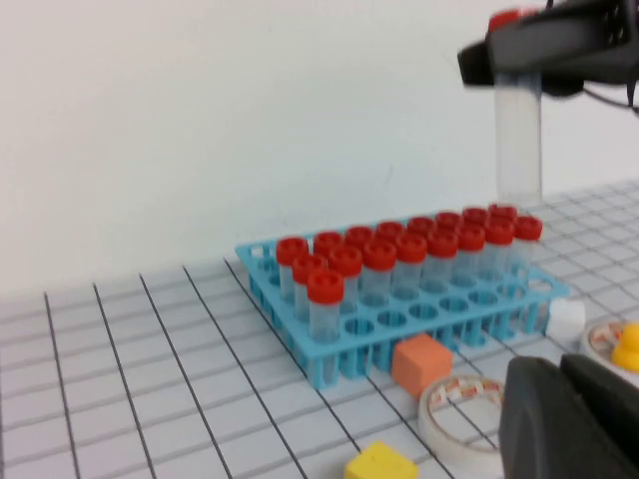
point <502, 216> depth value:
59.2 cm
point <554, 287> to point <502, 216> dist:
8.4 cm
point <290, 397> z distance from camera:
50.2 cm
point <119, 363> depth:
53.6 cm
